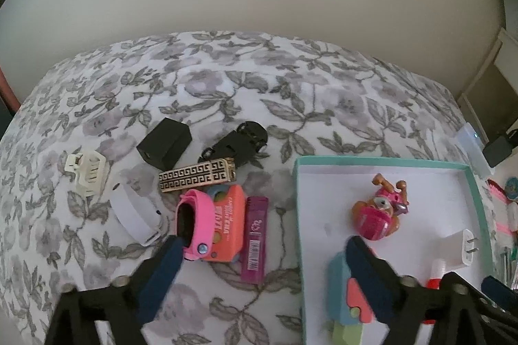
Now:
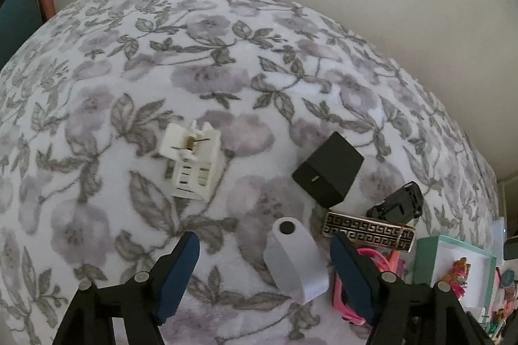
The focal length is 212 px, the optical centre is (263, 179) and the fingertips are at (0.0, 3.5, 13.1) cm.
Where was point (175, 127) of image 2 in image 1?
[71, 156]
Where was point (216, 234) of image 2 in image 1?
[104, 211]
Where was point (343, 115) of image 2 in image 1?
[190, 103]
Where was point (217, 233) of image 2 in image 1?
[105, 210]
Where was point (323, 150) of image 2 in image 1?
[150, 134]
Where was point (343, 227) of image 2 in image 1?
[169, 180]
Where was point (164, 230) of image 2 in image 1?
[82, 217]
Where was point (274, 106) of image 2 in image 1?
[137, 121]
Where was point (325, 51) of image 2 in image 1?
[185, 62]
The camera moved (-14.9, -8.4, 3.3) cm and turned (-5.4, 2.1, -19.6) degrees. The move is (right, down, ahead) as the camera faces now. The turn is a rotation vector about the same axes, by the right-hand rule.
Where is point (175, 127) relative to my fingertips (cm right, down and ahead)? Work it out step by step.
Same point in image 1: (71, 156)
Lens distortion: too large to triangulate
Depth by eye ~ 12.0 cm
Right of the camera ~ -5.4 cm
Down from the camera ~ -3.2 cm
Offset = (right, down, depth) - fingertips = (-5.4, -3.2, 12.0) - (0.0, 3.5, 13.1) = (-5.4, -6.7, -1.1) cm
Between the fingers? no
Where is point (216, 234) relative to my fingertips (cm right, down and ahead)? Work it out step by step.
Same point in image 1: (104, 211)
Lens distortion: too large to triangulate
Depth by eye ~ 14.7 cm
Right of the camera ~ -3.4 cm
Down from the camera ~ 4.0 cm
Offset = (right, down, depth) - fingertips = (-3.4, 4.0, 14.7) - (0.0, 3.5, 13.1) = (-3.4, 0.5, 1.6) cm
Between the fingers? maybe
